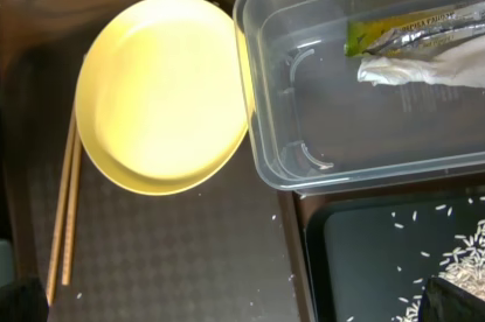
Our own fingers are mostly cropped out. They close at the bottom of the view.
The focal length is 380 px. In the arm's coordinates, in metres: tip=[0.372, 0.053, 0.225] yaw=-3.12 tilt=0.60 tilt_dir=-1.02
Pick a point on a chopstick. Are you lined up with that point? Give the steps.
Chopstick: at (71, 127)
Going straight down, the gripper lands at: (321, 235)
Error right in the picture ≈ -0.255 m
Error up in the picture ≈ 0.104 m
Picture right, in the arm's axes = (cos(yaw), sin(yaw)) = (cos(-3.12), sin(-3.12)) = (-1.000, -0.022)
Picture up, in the arm's axes = (-sin(yaw), cos(yaw)) = (0.022, -1.000)
Move = error right · picture right + error up · picture up = -0.255 · (-1.000, -0.022) + 0.104 · (0.022, -1.000) = (0.257, -0.098) m
Target = tip + move = (0.372, 0.053) + (0.257, -0.098) = (0.629, -0.045) m
Length of the move = √(0.257² + (-0.098)²) = 0.275 m
Lined up (within 0.02 m)? 0.275 ≥ 0.02, so no
